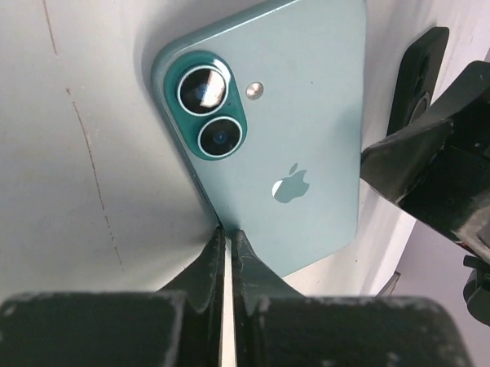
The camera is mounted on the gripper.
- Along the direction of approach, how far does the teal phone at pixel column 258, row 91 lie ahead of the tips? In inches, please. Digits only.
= 0.7
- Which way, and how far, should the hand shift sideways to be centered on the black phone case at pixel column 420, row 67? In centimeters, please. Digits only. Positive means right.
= 15.3
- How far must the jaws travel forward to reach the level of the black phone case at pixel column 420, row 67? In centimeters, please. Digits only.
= 15.9
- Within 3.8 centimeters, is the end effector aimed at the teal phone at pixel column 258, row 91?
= Nope.
